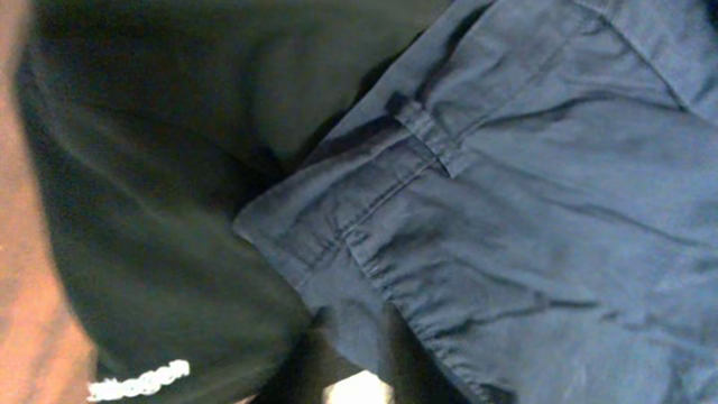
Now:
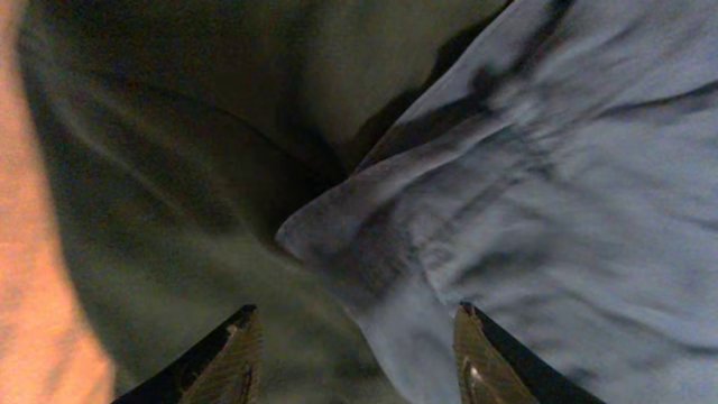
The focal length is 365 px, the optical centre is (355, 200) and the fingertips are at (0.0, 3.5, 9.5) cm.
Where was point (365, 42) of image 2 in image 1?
[302, 73]
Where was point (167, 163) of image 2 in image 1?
[139, 169]
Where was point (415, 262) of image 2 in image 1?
[340, 240]
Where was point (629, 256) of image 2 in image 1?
[509, 232]
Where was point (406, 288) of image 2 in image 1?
[334, 261]
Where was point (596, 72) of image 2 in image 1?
[477, 93]
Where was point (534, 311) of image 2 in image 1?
[432, 276]
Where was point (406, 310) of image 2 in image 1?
[335, 279]
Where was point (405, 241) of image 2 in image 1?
[332, 225]
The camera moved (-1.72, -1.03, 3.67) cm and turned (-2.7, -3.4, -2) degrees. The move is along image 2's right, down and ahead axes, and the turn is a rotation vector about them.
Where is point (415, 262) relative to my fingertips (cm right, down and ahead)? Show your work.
Same point in image 1: (340, 240)
Lens distortion: small
Corrected for the turn = (340, 240) rotated by (2.7, 3.4, 2) degrees = (361, 222)
Shift in x = 361 - 415 = -54 px
Pixels from centre = 361 - 355 = 6 px
Depth = (focal length * move right - pixels from centre * move ahead) / shift = (365 * (-1.72) - 6 * 3.67) / (-54) = (-627.8 - 22.02) / (-54) = -649.82 / (-54) = 12.0 cm
Right of the camera = (x - centre x) * depth / focal length = (415 - 355) * 12.0 / 365 = 2.0 cm
Down from the camera = (y - centre y) * depth / focal length = (262 - 200) * 12.0 / 365 = 2.0 cm
From the fingertips = (right, down, depth) - fingertips = (2.0, 2.0, 12.0) - (0.0, 3.5, 9.5) = (2.0, -1.5, 2.5) cm
Between the fingers? no
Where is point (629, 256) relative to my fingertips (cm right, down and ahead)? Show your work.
Same point in image 1: (509, 232)
Lens distortion: small
Corrected for the turn = (509, 232) rotated by (2.7, 3.4, 2) degrees = (534, 221)
Shift in x = 534 - 629 = -95 px
Pixels from centre = 534 - 355 = 179 px
Depth = (focal length * move right - pixels from centre * move ahead) / shift = (365 * (-1.72) - 179 * 3.67) / (-95) = (-627.8 - 656.93) / (-95) = -1284.73 / (-95) = 13.5 cm
Right of the camera ≈ 10.3 cm
Down from the camera ≈ 2.1 cm
From the fingertips = (right, down, depth) - fingertips = (10.3, 2.1, 13.5) - (0.0, 3.5, 9.5) = (10.3, -1.4, 4.0) cm
Between the fingers? no
